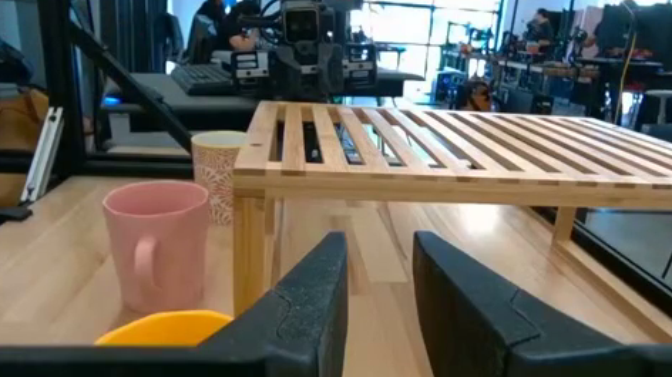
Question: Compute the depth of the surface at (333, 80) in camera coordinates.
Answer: approximately 0.578 meters

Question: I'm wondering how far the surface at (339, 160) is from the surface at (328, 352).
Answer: approximately 0.238 meters

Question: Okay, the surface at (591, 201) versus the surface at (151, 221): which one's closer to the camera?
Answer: the surface at (591, 201)

